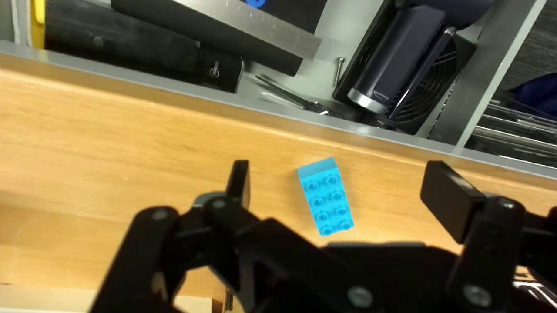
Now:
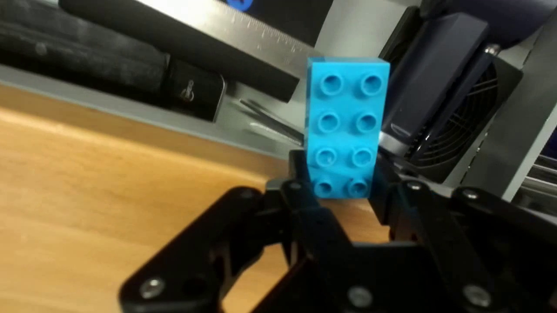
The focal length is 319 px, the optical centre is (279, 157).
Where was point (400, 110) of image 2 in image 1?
[381, 80]
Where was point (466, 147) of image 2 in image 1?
[433, 105]
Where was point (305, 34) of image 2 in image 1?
[307, 23]
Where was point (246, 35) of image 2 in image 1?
[261, 27]
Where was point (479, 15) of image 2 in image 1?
[438, 7]
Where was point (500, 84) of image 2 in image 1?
[458, 55]
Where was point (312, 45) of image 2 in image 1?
[312, 32]
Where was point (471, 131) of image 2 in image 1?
[437, 93]
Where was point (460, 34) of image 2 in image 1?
[424, 21]
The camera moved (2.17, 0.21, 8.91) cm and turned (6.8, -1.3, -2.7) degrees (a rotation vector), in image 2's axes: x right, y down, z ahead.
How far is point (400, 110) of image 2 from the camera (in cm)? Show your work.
In image 1: (381, 80)
Lens distortion: small
With the camera's turn undone = (381, 80) rotated by (-6.8, 1.3, 2.7) degrees = (389, 124)
Parallax in y = 124 - 110 = 14 px
Pixels from centre = 124 - 157 = -33 px
Depth = (focal length × move down - pixels from centre × move ahead) / parallax = (319 × 0.21 - (-33) × 8.91) / 14 = (66.99 - (-294.03)) / 14 = 361.02 / 14 = 25.8 cm
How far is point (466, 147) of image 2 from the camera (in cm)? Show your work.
In image 1: (433, 105)
Lens distortion: small
With the camera's turn undone = (433, 105) rotated by (-6.8, 1.3, 2.7) degrees = (442, 150)
Parallax in x = 442 - 466 = -24 px
Pixels from centre = 442 - 279 = 163 px
Depth = (focal length × move right - pixels from centre × move ahead) / parallax = (319 × 2.17 - 163 × 8.91) / (-24) = (692.23 - 1452.33) / (-24) = -760.1 / (-24) = 31.7 cm
